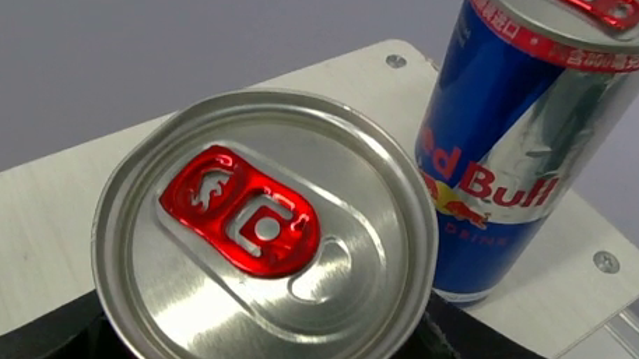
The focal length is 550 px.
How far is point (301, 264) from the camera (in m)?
0.086
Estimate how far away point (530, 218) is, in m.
0.174
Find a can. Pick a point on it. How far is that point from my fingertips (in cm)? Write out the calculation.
Where the fingertips would meet: at (278, 263), depth ≈ 14.9 cm
Can: at (568, 23), depth ≈ 12.8 cm
Ahead = object depth - fingertip depth = 12.8 - 14.9 = -2.1 cm
Right of the fingertips ≈ 6.9 cm
Down from the fingertips ≈ -5.9 cm
Total distance = sqrt(ahead^2 + right^2 + down^2) = sqrt((-2.1)^2 + 6.9^2 + (-5.9)^2) = 9.3 cm
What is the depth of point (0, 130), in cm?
38.8
